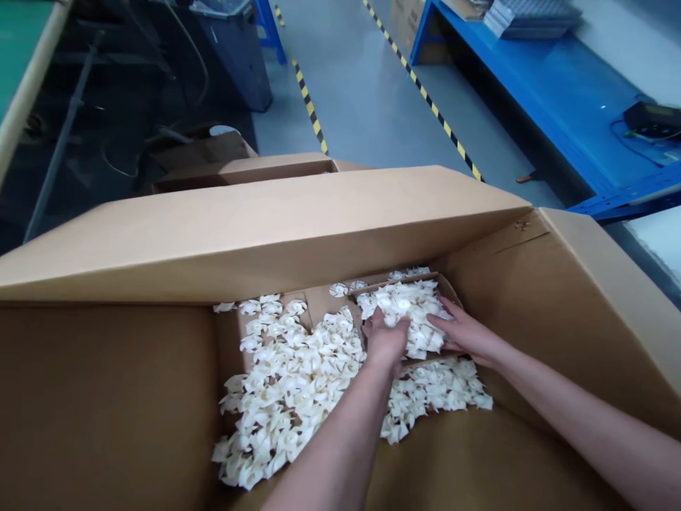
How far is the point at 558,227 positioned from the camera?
21.7cm

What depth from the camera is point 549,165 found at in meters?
1.190

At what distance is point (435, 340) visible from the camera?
1.167ft

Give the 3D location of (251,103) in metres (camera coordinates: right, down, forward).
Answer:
(-0.478, -1.107, 1.252)

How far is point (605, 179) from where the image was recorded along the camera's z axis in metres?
0.687

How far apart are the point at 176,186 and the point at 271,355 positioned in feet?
2.223

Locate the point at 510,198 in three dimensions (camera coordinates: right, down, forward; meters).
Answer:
(0.201, -0.089, 0.241)

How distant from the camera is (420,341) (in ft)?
1.163

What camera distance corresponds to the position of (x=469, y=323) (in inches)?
11.72

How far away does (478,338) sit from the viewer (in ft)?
0.895

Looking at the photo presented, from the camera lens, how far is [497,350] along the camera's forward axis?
0.251m

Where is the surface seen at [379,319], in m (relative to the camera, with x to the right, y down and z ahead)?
(0.065, 0.139, 0.365)

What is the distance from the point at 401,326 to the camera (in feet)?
1.065
